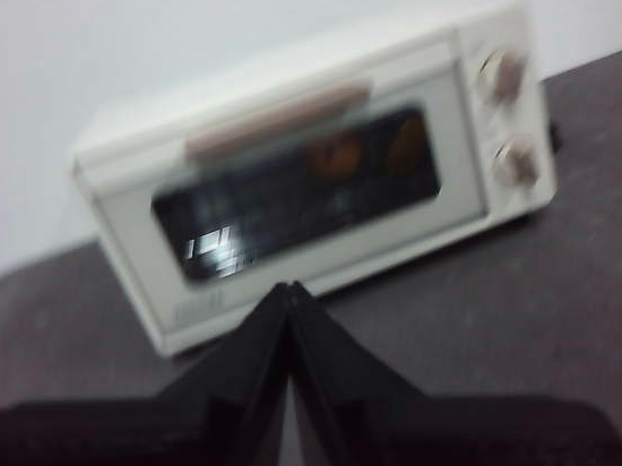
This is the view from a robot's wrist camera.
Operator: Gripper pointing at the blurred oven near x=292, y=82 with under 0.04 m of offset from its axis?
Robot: Yes.
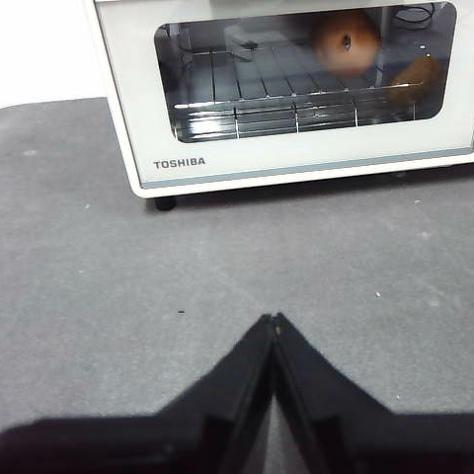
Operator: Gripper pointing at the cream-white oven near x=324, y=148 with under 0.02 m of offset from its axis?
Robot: No.
